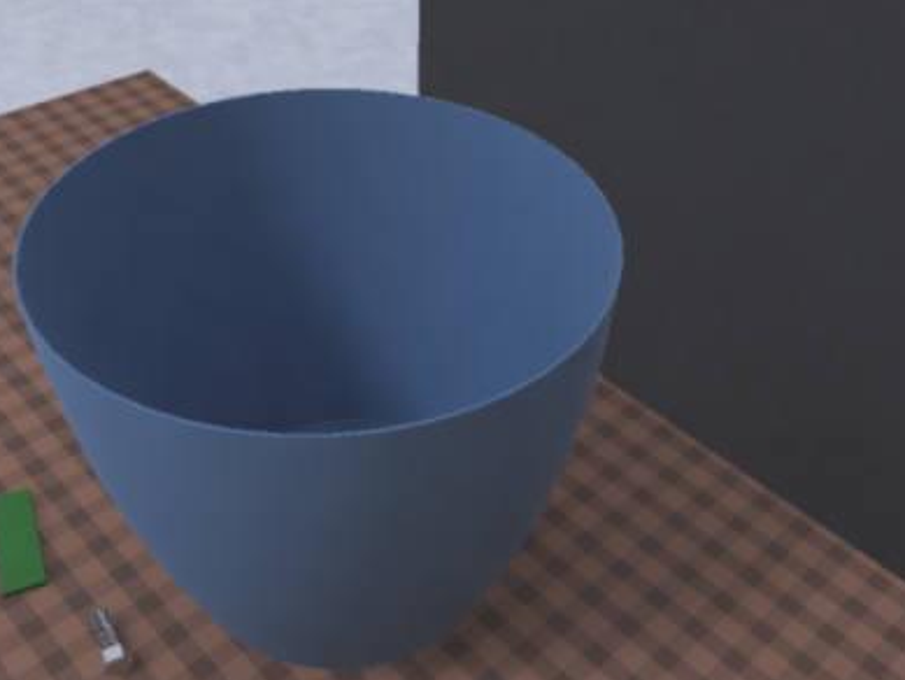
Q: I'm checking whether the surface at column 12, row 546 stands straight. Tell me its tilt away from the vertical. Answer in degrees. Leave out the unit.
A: 90
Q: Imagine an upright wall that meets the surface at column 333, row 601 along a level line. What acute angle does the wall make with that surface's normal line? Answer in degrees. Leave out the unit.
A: 80
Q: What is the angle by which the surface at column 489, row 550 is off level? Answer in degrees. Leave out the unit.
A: 80
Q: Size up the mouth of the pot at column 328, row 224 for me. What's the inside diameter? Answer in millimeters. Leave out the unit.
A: 215
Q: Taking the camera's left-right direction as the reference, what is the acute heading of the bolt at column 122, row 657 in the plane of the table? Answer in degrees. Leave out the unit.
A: 61
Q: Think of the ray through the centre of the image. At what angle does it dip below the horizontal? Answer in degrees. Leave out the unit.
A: 40
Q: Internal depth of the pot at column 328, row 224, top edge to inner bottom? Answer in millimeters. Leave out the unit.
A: 179
